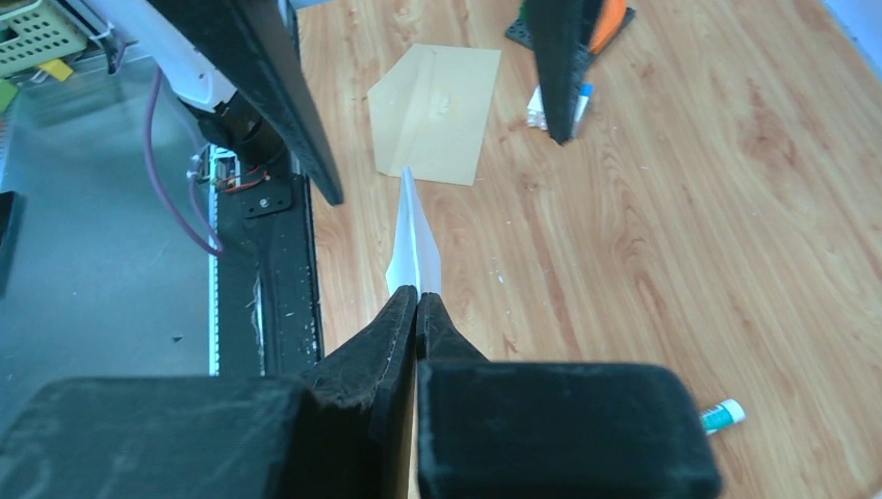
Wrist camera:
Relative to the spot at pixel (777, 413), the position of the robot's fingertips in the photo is higher.
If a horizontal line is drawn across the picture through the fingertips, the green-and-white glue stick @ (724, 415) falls below it.
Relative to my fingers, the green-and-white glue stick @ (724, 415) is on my right.
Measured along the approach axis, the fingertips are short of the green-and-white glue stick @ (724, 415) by 6.1 centimeters.
